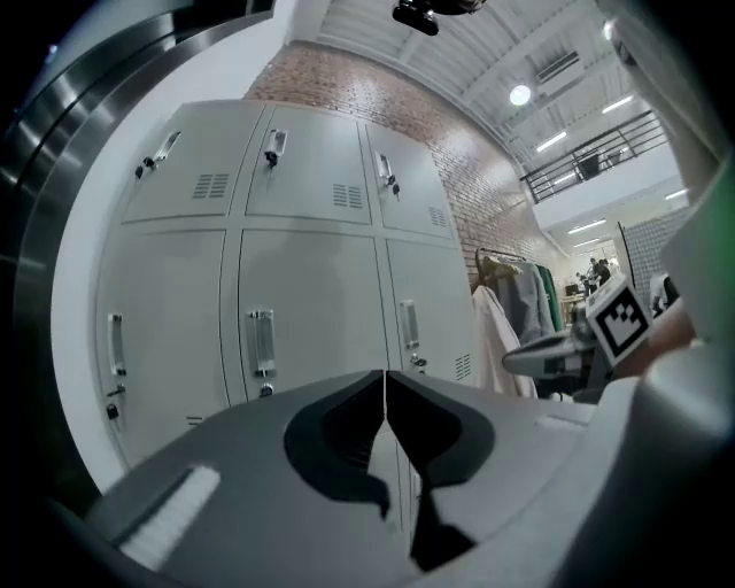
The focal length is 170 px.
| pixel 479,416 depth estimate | 5.4 centimetres |
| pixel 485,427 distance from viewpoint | 4.7 centimetres |
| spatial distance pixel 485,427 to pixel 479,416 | 0.7 centimetres |
